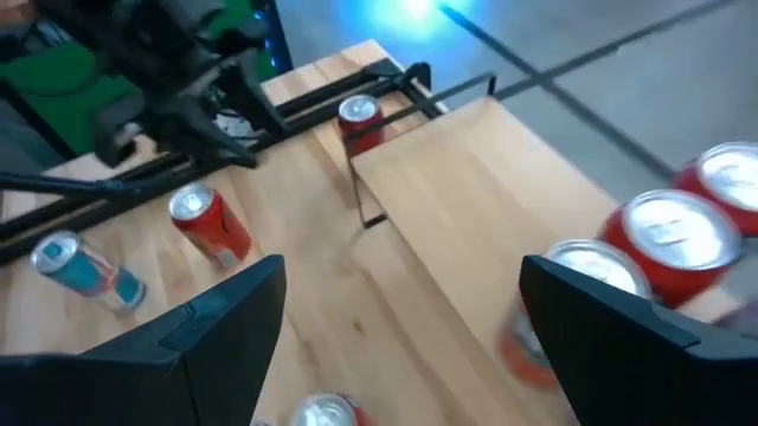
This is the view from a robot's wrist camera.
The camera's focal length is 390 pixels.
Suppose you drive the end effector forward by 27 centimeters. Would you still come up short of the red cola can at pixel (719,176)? No.
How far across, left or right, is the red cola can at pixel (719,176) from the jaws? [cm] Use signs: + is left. -20.1
